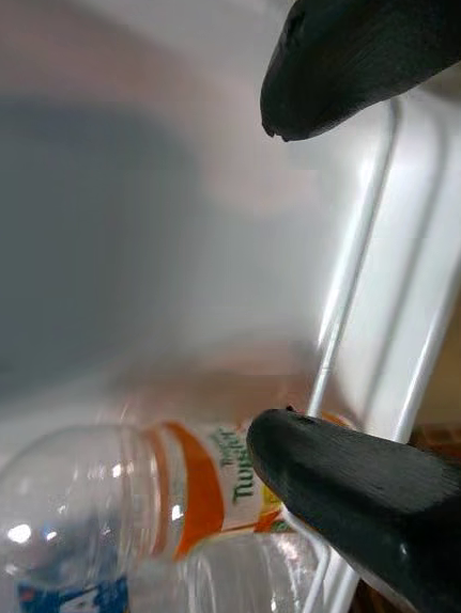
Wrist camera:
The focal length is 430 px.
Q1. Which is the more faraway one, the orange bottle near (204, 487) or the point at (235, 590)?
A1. Between the orange bottle near (204, 487) and the point at (235, 590), the object deeper in the scene is the point at (235, 590).

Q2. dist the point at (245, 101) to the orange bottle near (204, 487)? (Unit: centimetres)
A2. The 3D distance between the point at (245, 101) and the orange bottle near (204, 487) comes to 16.6 cm.

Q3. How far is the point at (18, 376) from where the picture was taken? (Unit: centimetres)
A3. The photo places the point at (18, 376) at a depth of 19.1 cm.

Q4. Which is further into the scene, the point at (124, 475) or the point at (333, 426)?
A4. Comparing the point at (124, 475) with the point at (333, 426), the object at greater depth is the point at (124, 475).

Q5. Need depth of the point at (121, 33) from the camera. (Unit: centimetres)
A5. From the lens, the point at (121, 33) is about 15.5 cm away.

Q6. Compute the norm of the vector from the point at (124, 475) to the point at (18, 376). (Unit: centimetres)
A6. The estimated distance from the point at (18, 376) to the point at (124, 475) is 6.5 cm.

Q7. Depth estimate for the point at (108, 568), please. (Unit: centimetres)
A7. Judging by eye, the point at (108, 568) is 17.1 cm from the camera.

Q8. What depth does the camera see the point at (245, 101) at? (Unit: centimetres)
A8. Judging by eye, the point at (245, 101) is 18.7 cm from the camera.

